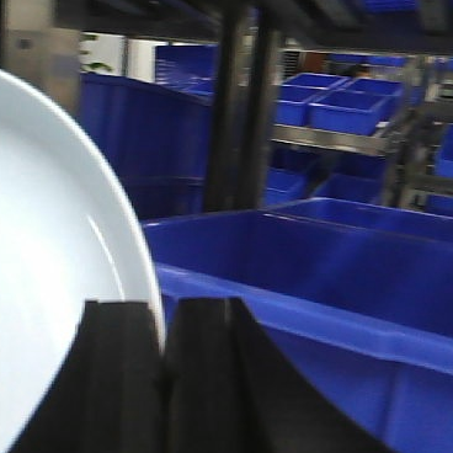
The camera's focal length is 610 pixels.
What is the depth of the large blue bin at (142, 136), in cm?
97.1
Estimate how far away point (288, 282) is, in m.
0.777
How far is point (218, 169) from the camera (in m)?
1.071
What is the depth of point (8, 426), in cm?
19.1
